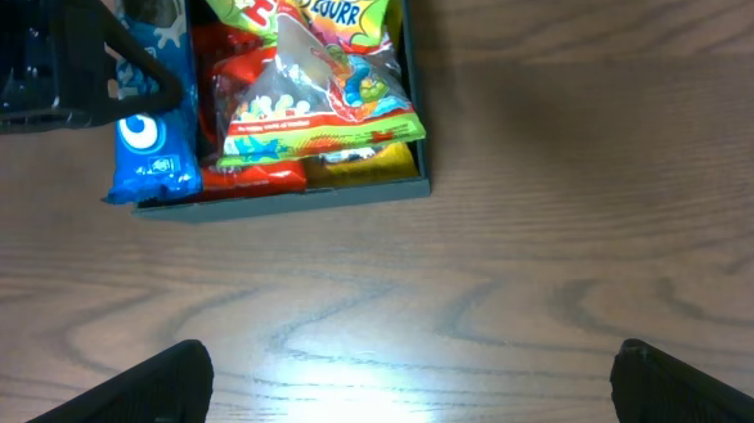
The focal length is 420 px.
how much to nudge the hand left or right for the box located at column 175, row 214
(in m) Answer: 0.163 m to the left
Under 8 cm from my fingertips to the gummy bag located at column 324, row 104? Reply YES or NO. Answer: NO
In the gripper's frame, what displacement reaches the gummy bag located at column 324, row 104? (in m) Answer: 0.052 m to the left, 0.030 m up and 0.189 m forward
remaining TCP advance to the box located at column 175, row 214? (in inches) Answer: 7.6 in
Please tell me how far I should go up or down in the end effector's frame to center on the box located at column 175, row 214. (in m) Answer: 0.045 m down
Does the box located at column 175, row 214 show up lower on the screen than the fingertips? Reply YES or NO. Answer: NO
